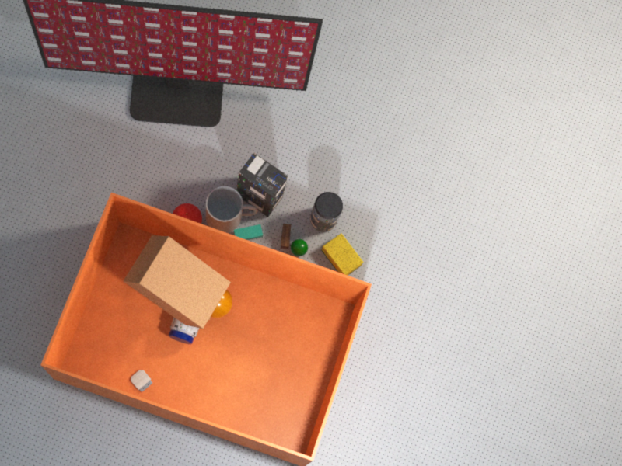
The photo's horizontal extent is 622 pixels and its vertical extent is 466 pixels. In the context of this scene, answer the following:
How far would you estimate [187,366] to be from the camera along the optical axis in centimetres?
261.9

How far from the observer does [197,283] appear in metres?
2.45

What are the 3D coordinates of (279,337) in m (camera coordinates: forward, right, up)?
(2.656, -0.073, -0.243)

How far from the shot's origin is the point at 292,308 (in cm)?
267.7

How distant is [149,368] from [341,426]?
1.505ft

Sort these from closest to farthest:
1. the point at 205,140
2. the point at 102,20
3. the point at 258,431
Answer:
1. the point at 102,20
2. the point at 258,431
3. the point at 205,140

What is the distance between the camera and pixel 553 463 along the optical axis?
264.4cm

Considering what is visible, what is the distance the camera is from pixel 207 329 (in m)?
2.65

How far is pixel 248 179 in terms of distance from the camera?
8.417ft

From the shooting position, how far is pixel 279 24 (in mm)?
2383

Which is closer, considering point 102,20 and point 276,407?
point 102,20

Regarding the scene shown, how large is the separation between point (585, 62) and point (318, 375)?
1061 millimetres

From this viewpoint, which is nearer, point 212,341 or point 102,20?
point 102,20

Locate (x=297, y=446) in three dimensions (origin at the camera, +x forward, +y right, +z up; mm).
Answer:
(2596, -31, -486)

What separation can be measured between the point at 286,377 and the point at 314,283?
225 mm

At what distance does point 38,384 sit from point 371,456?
2.531 ft

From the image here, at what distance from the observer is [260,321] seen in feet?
8.73

